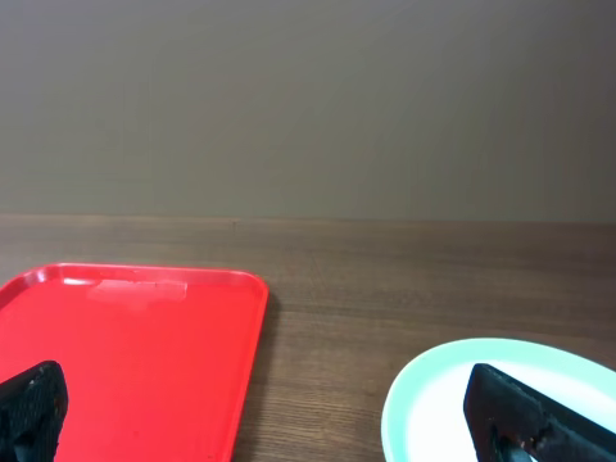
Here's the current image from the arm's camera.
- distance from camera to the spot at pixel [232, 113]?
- 57.1 centimeters
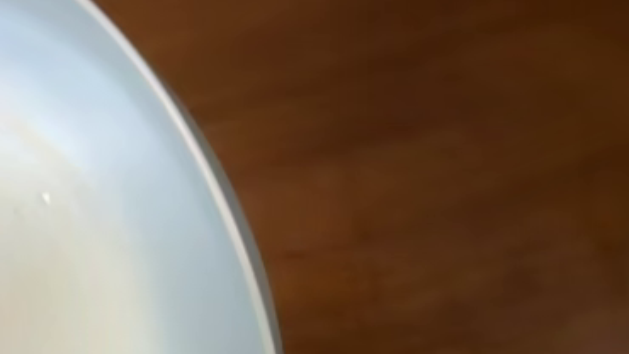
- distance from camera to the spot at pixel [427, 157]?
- 34.4 centimeters
